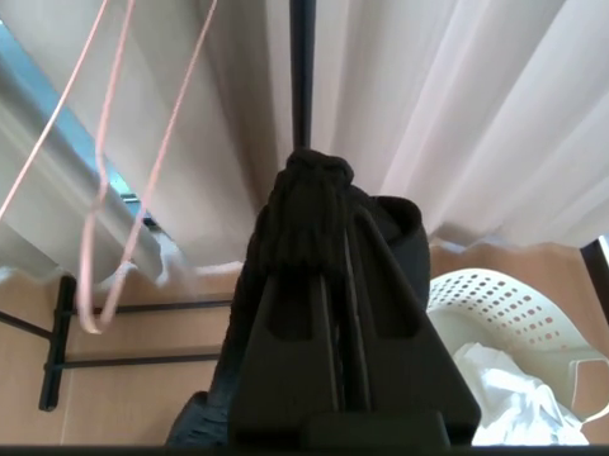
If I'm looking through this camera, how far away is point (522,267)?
140.2 cm
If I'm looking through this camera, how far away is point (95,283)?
133.9 cm
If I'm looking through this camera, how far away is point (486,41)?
63.3 cm
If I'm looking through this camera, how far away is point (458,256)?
141.6 cm
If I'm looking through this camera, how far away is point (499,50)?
63.7 cm
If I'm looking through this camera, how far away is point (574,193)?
108.4 cm
